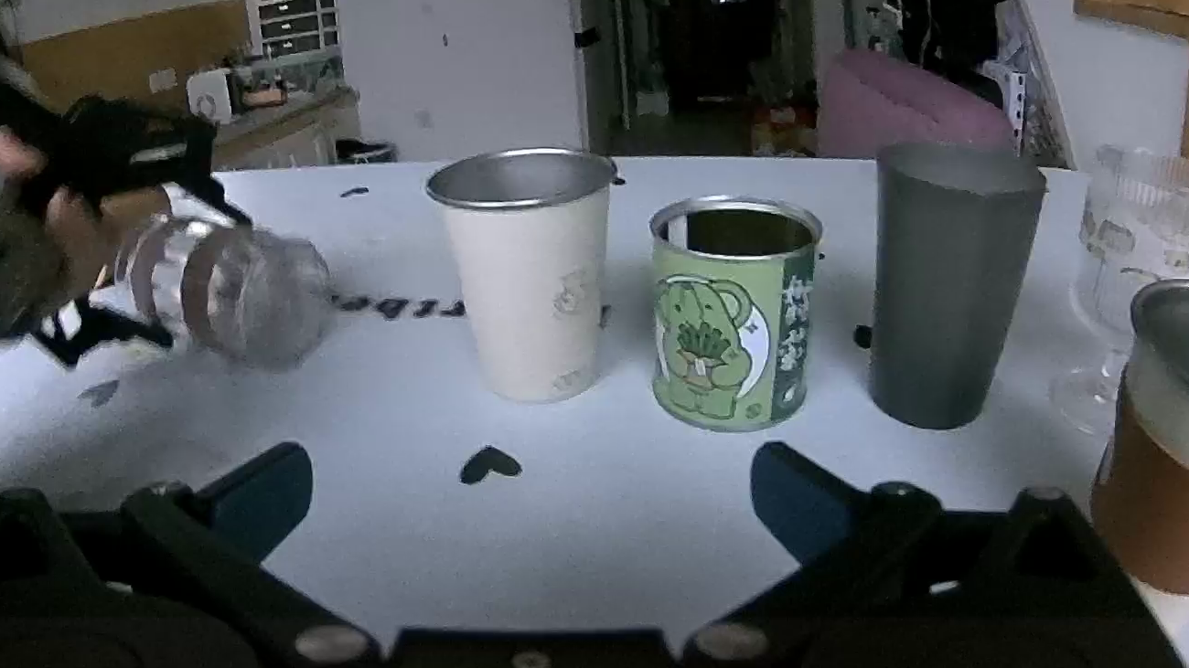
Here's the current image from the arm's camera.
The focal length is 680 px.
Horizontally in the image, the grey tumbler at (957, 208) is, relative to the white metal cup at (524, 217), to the right.
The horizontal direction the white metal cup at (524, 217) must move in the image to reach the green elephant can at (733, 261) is right.
